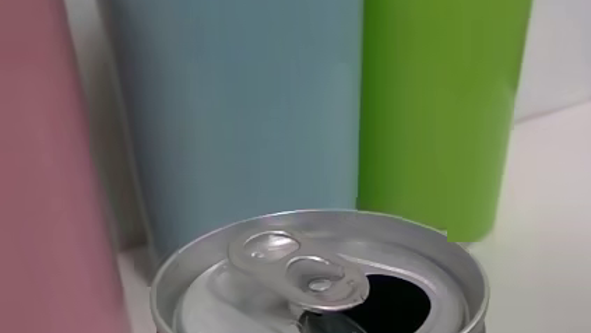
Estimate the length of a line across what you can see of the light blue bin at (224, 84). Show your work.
Real size ~ 13.9 cm
Opposite edges: (124, 104), (359, 52)
Size in the image = sqrt((359 - 124)**2 + (104 - 52)**2) = 241 px
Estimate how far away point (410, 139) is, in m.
0.401
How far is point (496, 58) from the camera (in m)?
0.383
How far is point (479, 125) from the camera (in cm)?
40.5
